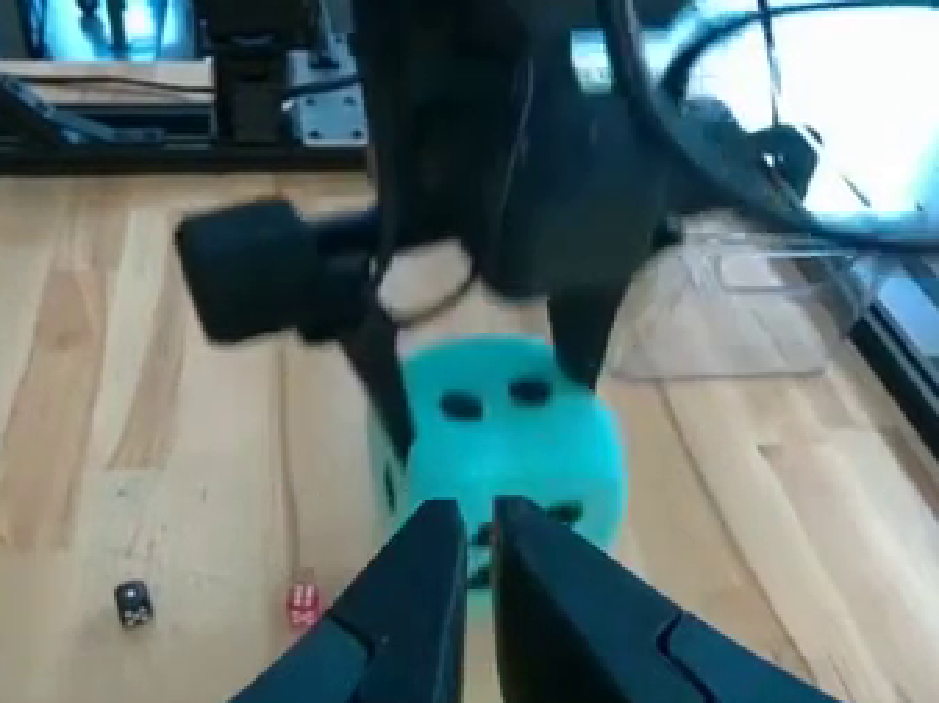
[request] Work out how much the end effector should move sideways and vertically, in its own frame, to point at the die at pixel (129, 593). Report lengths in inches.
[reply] left by 5.0 inches, down by 6.2 inches
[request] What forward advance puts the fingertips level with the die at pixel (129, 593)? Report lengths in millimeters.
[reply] 232 millimeters
